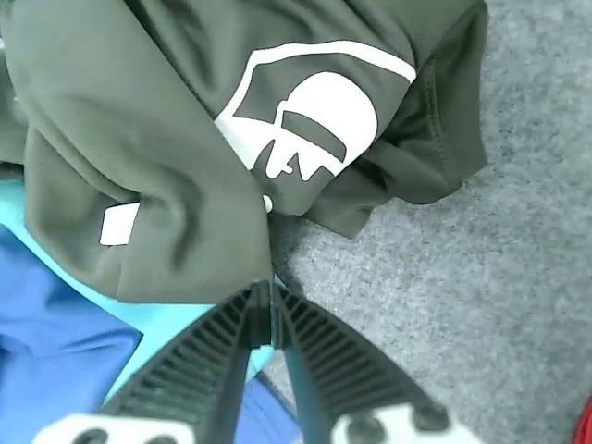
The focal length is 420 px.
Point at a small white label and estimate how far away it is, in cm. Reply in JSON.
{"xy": [120, 217], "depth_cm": 14.4}
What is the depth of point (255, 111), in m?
0.147
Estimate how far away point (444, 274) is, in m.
0.202
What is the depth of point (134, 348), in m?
0.187
